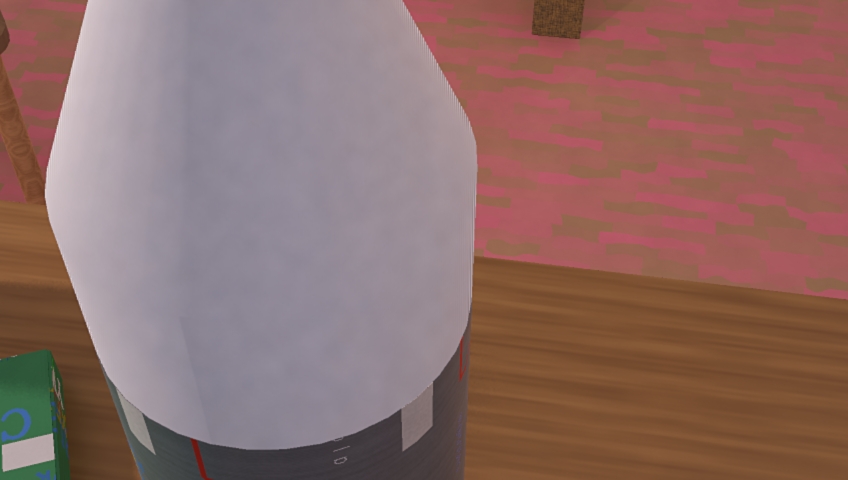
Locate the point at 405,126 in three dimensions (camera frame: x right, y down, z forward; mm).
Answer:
(-3, -18, 171)

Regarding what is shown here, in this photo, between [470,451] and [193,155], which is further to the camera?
[470,451]

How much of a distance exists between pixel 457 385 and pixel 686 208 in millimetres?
1447

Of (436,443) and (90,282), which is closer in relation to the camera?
(90,282)

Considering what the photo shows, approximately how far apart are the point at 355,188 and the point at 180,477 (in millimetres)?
79

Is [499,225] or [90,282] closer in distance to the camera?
[90,282]

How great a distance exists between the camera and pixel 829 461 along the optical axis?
14.43 inches

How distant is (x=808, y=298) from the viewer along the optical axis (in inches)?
16.36

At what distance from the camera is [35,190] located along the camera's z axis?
50.89 inches

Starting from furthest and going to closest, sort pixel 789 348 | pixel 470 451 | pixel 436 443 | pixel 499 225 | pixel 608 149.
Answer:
pixel 608 149, pixel 499 225, pixel 789 348, pixel 470 451, pixel 436 443

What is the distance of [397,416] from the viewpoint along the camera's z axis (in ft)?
0.663

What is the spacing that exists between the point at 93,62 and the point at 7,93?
1113mm

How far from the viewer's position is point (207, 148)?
158 millimetres

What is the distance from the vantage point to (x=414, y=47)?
0.175 meters

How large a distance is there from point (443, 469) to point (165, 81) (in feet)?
0.373

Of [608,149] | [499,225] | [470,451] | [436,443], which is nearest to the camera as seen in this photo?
[436,443]

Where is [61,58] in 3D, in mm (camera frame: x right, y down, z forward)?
(-617, -309, 1868)

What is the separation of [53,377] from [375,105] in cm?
24.8

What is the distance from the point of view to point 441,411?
0.216 m

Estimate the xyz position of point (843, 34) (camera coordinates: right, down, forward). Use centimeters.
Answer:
(72.9, -35.7, 190.8)

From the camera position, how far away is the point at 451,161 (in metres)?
0.183

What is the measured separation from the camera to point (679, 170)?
1671mm

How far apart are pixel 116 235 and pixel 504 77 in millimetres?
1691
